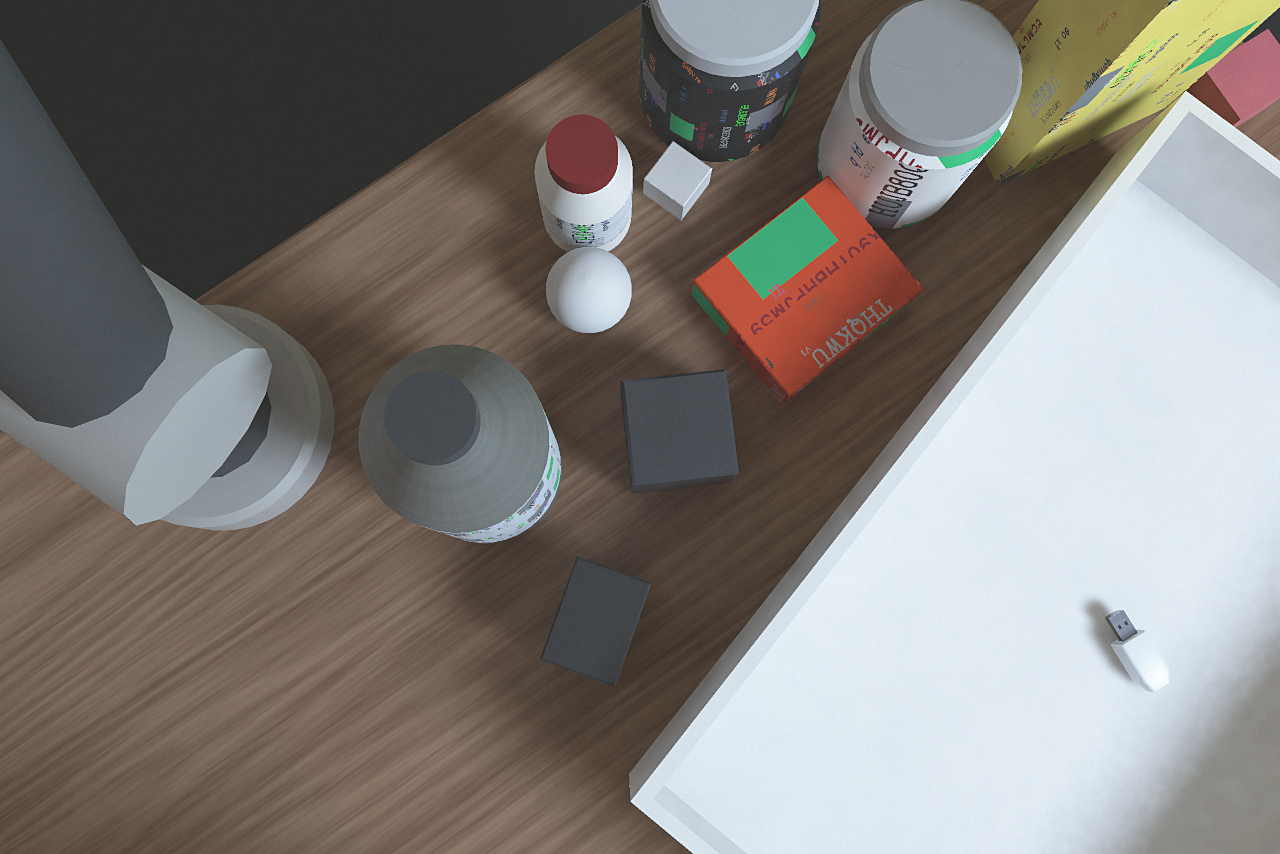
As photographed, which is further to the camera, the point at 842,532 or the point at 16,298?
the point at 842,532

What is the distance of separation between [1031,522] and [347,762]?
0.33 meters

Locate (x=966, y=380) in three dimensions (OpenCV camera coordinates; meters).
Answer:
(0.136, -0.019, 0.510)

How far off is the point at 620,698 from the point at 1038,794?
0.20m

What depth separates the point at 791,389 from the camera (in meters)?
0.56

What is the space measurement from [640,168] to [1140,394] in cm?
26.2

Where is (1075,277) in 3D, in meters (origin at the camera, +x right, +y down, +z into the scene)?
(0.209, -0.072, 0.591)

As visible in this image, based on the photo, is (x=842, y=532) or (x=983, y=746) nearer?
(x=842, y=532)

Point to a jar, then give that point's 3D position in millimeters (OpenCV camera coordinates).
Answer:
[920, 109], at (112, -126, 490)

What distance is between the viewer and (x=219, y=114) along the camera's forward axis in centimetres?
127.9

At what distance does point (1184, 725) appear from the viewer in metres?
0.56

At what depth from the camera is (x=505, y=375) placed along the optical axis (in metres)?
0.45

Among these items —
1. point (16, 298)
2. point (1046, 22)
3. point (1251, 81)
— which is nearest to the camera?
point (16, 298)

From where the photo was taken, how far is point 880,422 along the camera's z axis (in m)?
0.58

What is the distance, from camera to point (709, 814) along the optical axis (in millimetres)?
555

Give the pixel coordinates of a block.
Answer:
(595, 621)

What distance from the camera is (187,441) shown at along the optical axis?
431mm

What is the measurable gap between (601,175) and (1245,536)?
13.56 inches

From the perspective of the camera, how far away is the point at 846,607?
1.865 ft
